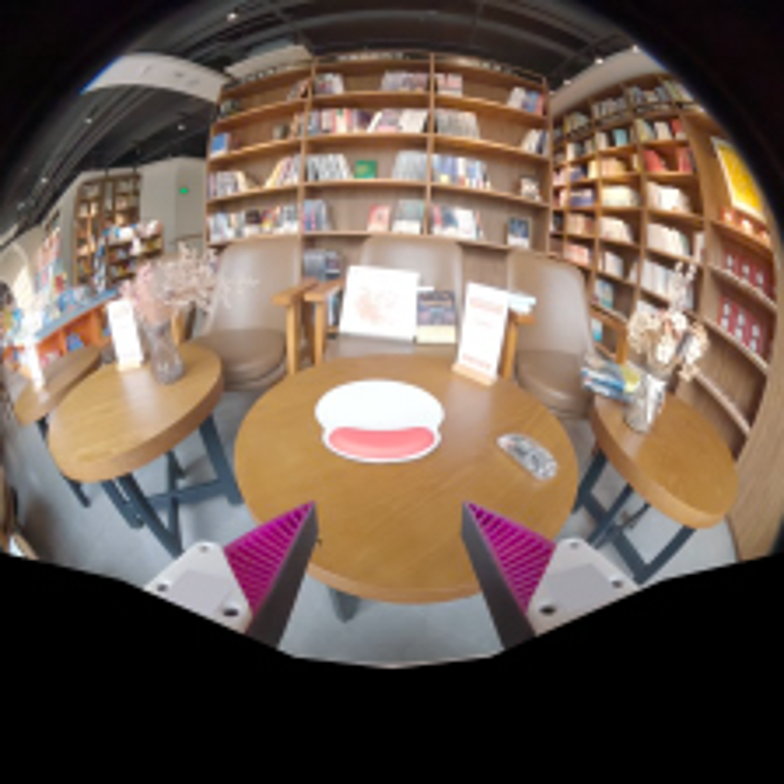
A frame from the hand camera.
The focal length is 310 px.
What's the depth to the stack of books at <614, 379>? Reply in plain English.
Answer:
67.7 centimeters from the camera.
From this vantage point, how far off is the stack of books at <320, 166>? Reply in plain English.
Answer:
165.2 centimeters.
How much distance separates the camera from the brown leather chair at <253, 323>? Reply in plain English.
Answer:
Close to 127.9 centimeters.
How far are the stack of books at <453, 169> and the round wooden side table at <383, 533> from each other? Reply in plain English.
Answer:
I'd say 216.0 centimeters.
